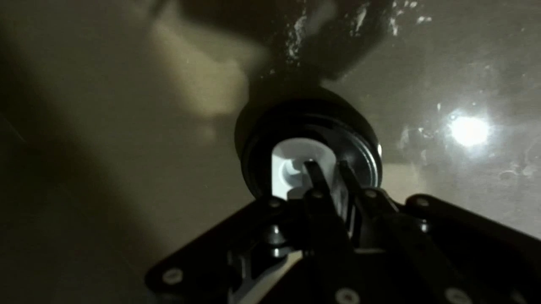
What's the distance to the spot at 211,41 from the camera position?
The depth is 19.6 cm.
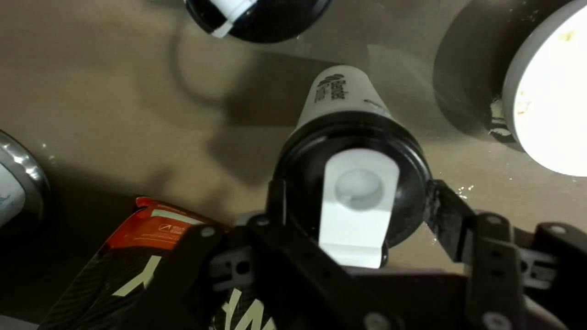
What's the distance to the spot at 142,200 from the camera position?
The depth is 45.5 cm.
